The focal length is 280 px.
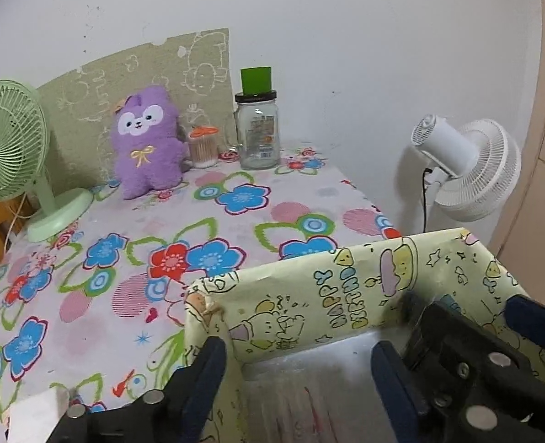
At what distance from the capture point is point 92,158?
0.544 metres

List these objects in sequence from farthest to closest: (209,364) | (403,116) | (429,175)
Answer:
(403,116) > (429,175) > (209,364)

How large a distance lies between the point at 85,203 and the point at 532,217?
1395 mm

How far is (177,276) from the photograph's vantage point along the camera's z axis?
29.5cm

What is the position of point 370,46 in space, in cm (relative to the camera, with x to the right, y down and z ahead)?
(21.5, -42.9, 55.1)

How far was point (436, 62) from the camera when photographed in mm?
586

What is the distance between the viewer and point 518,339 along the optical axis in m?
0.112

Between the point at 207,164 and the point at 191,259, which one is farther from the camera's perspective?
the point at 207,164

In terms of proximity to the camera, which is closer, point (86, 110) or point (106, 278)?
point (106, 278)

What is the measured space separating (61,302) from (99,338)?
10.4 centimetres

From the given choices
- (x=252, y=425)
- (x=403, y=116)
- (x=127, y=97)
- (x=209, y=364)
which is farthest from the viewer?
(x=403, y=116)

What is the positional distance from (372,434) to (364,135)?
2.221 feet

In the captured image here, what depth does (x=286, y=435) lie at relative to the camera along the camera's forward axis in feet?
0.454

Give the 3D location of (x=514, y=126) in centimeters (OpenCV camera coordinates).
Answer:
(89.1, -41.9, 73.2)

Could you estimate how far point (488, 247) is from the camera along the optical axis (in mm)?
1009

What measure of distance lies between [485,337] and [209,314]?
4.94 inches

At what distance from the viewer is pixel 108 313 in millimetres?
256

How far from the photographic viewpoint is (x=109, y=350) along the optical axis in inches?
8.56

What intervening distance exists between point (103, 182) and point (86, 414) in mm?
645

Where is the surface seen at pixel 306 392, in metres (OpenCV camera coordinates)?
(0.022, 0.117, 0.168)

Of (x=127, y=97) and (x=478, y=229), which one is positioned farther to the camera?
(x=478, y=229)

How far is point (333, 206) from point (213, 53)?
411mm

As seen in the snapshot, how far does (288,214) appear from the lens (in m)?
0.381
